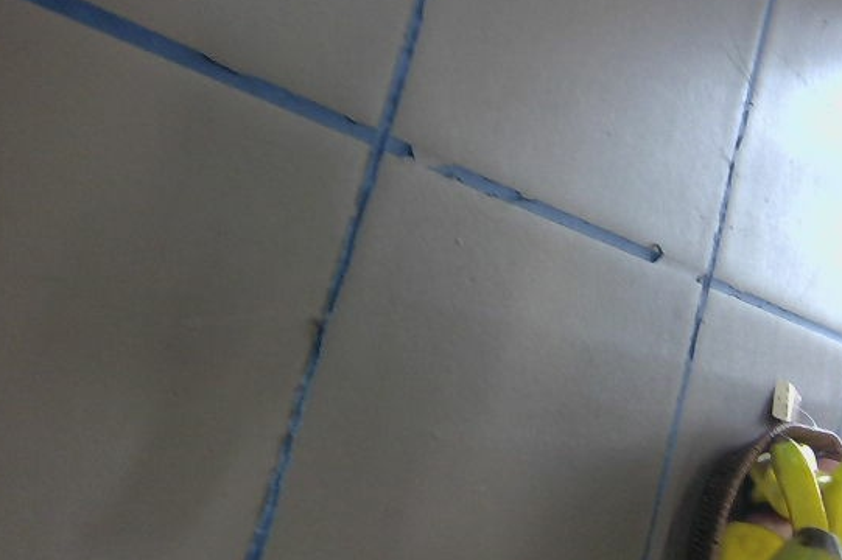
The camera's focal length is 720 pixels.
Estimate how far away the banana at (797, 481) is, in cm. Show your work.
Physical size ≈ 7.7 cm
Endpoints: (788, 439), (807, 526)
Size in the image = √((807 - 788)² + (526 - 439)²) = 89 px
Depth = focal length × physical size / size in the image = 720 × 7.7 / 89 = 62.3 cm
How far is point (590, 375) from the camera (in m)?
0.550
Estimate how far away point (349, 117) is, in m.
0.397
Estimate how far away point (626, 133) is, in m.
0.560
